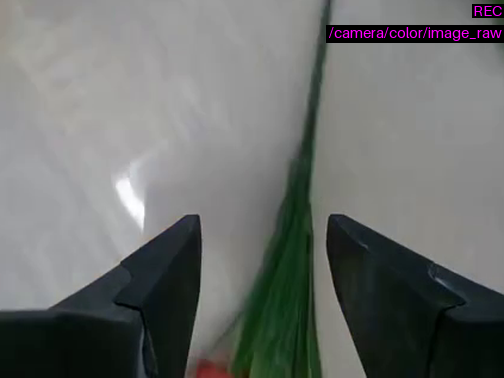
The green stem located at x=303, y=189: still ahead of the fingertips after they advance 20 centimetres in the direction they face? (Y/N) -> N
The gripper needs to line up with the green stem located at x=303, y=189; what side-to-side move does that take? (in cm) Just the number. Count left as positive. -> -2.9
